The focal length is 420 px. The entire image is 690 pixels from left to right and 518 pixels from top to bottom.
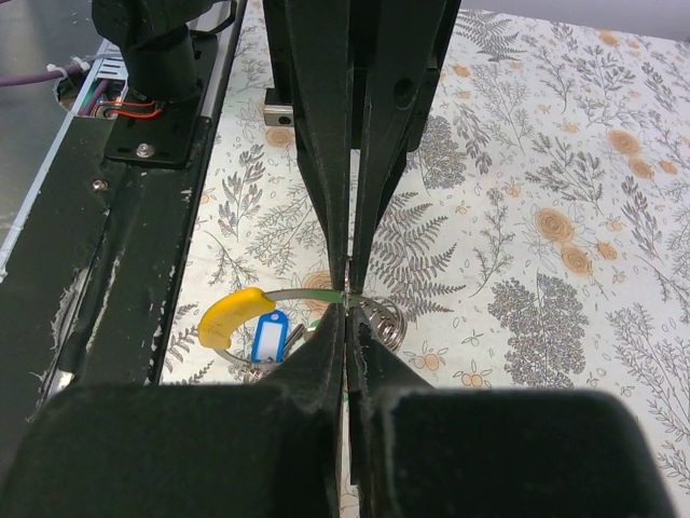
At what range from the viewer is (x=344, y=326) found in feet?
0.403

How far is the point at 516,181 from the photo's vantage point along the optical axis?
0.433m

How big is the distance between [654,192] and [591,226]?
0.354 ft

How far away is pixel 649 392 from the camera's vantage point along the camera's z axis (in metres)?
0.336

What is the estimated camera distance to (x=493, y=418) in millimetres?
33

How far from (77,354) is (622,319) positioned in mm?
435

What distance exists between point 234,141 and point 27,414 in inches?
10.72

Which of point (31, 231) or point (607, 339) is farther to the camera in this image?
point (607, 339)

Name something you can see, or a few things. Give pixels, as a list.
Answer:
- keyring (297, 291)

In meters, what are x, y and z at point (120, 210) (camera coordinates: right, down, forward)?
(-0.190, -0.044, 0.348)

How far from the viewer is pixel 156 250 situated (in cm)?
33.6

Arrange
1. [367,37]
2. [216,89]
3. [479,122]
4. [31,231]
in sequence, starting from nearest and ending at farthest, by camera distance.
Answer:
[367,37]
[31,231]
[216,89]
[479,122]

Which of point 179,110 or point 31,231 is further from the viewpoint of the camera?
point 179,110

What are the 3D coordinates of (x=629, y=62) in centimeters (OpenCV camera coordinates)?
(39.3, -28.3, 58.4)

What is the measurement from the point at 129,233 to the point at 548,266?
0.364 meters

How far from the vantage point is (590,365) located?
340 millimetres

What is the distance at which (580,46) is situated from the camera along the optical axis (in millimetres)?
586

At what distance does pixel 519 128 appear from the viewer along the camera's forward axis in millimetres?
476
